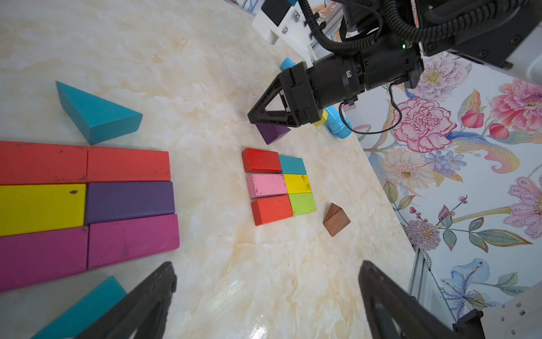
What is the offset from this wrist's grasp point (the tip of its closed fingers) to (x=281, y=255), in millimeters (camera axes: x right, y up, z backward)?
(17, -62, -157)

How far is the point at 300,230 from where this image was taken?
11.48 inches

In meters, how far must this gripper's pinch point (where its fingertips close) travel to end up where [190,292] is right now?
0.120

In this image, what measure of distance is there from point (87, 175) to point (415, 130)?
27.85 inches

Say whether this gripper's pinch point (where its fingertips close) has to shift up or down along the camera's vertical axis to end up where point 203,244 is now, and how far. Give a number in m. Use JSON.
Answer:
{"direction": "down", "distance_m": 0.026}

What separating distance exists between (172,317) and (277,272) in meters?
0.122

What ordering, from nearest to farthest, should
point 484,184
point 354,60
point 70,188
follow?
point 70,188 → point 354,60 → point 484,184

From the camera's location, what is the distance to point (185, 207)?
198mm

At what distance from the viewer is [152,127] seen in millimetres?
207

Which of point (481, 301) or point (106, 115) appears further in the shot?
point (481, 301)

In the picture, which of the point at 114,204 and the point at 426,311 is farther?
the point at 114,204

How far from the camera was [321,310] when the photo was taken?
0.853ft

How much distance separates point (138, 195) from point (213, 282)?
105 millimetres

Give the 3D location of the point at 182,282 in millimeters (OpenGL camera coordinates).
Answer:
(-78, -100, -172)

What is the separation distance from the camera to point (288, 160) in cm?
31.4

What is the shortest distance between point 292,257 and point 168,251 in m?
0.160

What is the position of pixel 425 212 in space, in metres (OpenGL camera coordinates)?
(0.471, -0.133, -0.567)

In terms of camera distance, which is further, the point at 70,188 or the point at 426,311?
the point at 70,188

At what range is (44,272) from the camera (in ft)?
0.383

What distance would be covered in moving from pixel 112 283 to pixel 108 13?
0.275 m

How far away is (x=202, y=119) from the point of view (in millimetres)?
254

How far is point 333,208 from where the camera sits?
35.3 cm

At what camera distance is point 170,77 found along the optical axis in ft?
0.806

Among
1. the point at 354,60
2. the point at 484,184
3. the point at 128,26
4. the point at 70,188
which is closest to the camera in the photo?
the point at 70,188

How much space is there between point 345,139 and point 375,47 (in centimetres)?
36.3

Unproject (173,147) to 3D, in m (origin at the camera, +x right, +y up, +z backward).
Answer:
(-0.106, 0.018, -0.214)

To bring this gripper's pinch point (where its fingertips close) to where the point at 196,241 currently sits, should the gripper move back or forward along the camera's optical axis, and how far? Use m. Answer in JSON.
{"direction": "forward", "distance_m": 0.097}
